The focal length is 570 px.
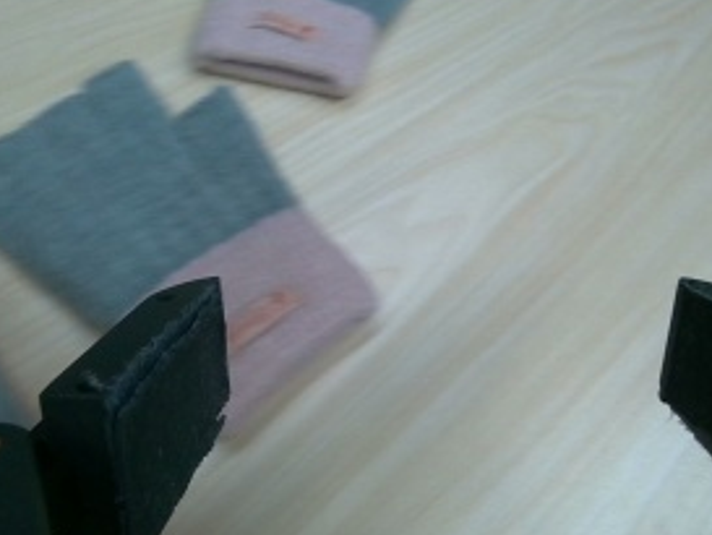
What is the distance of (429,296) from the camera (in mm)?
231

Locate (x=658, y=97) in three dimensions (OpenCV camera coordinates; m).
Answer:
(0.169, -0.095, 0.303)

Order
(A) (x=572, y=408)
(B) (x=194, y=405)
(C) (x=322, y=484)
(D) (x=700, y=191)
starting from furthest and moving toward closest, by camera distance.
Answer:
(D) (x=700, y=191), (A) (x=572, y=408), (C) (x=322, y=484), (B) (x=194, y=405)

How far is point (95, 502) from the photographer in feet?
0.21

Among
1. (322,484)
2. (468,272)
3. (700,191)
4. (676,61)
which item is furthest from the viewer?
(676,61)

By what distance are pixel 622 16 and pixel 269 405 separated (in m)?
0.31

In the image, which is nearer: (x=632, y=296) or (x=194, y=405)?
(x=194, y=405)

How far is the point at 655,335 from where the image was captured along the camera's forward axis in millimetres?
232

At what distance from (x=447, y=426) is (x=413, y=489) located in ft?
0.08

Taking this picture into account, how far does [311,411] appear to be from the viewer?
0.20m

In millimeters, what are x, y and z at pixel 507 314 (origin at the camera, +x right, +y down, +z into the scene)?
(63, 20, 230)

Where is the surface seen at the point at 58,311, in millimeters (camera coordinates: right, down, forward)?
(-108, 16, 213)

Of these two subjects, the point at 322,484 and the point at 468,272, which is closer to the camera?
the point at 322,484

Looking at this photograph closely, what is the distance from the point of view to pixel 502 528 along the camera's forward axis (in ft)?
0.63

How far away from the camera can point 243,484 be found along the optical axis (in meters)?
0.19

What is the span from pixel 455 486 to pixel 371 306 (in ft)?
0.23

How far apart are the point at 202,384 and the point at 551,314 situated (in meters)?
0.18

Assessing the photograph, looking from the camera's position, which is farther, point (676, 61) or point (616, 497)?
point (676, 61)

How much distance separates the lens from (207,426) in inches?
3.28

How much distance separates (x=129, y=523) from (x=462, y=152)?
23.4 cm

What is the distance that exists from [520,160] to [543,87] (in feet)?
0.18

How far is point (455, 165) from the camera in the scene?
0.26m

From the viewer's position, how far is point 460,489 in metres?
0.20
